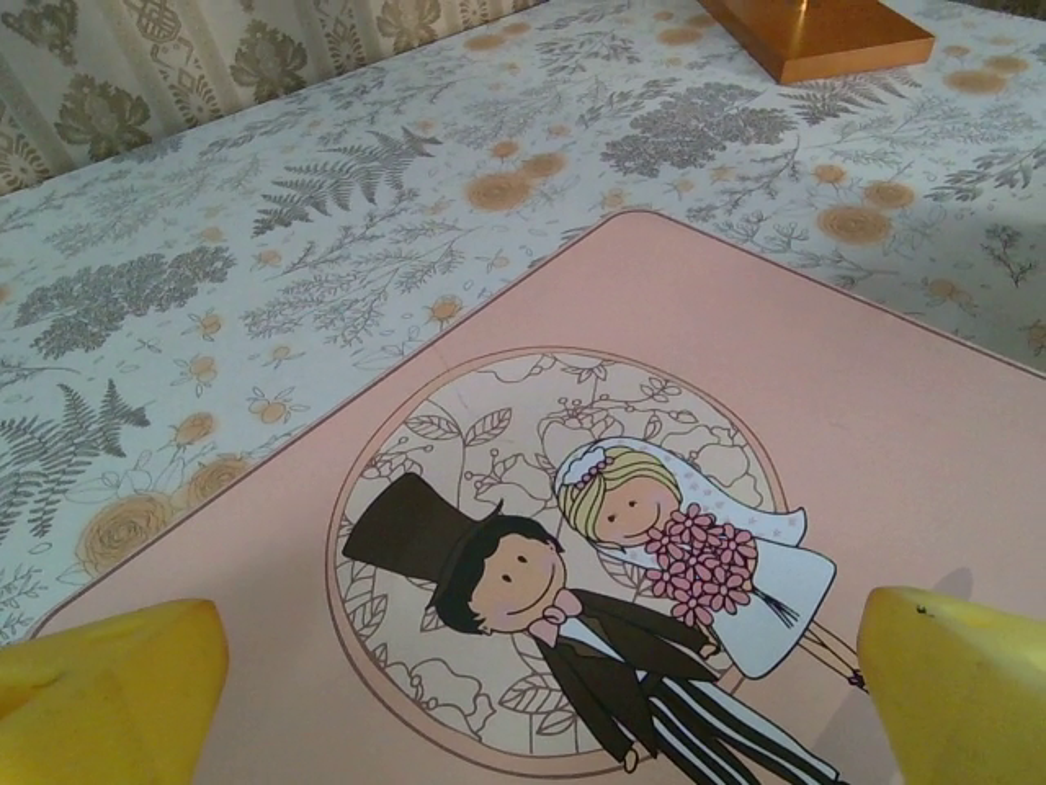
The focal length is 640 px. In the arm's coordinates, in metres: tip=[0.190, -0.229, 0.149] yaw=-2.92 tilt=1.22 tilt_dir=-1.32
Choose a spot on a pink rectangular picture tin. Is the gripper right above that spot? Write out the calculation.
Pink rectangular picture tin: pixel (585, 547)
Going straight down, the gripper lands at: (558, 729)
Offset right in the picture ≈ 0.008 m
Offset up in the picture ≈ 0.041 m
Picture right, in the arm's axes = (cos(yaw), sin(yaw)) = (cos(-2.92), sin(-2.92)) = (-0.976, -0.220)
Picture up, in the arm's axes = (-sin(yaw), cos(yaw)) = (0.220, -0.976)
Move = offset right × picture right + offset up × picture up = 0.008 × (-0.976, -0.220) + 0.041 × (0.220, -0.976) = (0.001, -0.042) m
Target = tip + move = (0.190, -0.229) + (0.001, -0.042) = (0.191, -0.271) m
Distance to move = √(0.001² + (-0.042)²) = 0.042 m
Lined up (within 0.02 m)? 0.042 ≥ 0.02, so no
